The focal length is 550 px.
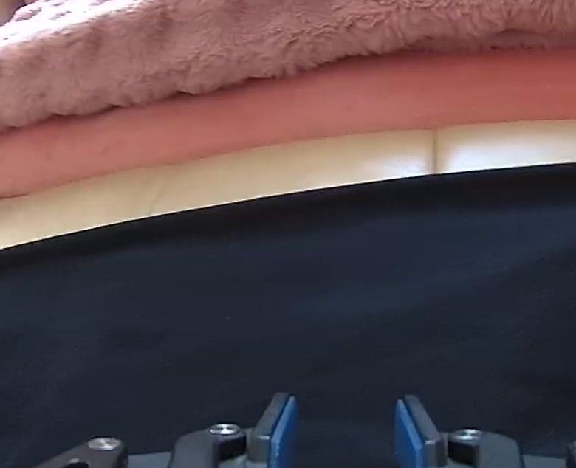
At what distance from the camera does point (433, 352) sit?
218 millimetres

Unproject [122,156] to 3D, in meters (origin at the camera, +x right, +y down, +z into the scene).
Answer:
(-0.143, -0.067, 0.459)

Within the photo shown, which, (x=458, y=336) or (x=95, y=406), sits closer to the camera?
(x=458, y=336)

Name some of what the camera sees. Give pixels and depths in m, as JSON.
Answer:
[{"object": "cream cushion", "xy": [502, 141], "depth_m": 0.319}]

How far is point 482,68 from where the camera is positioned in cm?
38.0

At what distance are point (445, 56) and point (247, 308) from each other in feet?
0.844

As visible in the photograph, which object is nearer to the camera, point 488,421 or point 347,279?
point 488,421

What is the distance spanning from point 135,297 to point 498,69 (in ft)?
0.968

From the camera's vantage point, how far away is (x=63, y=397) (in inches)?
10.40

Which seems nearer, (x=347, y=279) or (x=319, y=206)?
(x=347, y=279)

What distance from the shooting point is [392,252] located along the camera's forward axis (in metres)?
0.272

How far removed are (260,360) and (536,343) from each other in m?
0.120

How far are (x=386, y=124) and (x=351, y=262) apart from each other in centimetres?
13.5

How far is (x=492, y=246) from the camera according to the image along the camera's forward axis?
9.92 inches

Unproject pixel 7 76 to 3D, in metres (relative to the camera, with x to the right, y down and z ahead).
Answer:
(-0.300, -0.170, 0.516)

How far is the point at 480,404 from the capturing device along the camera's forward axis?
19.2 cm

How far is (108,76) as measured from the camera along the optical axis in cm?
47.6

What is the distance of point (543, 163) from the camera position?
0.290 meters
